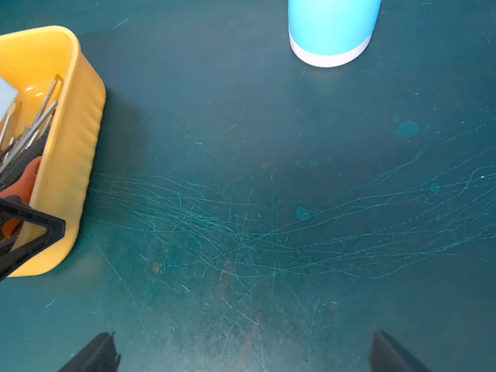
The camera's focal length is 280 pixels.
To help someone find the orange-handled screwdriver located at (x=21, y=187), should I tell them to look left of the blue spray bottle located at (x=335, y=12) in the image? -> Yes.
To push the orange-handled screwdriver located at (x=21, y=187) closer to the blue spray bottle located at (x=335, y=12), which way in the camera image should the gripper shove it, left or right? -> Right.
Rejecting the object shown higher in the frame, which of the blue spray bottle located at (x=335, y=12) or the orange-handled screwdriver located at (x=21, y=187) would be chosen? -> The orange-handled screwdriver.
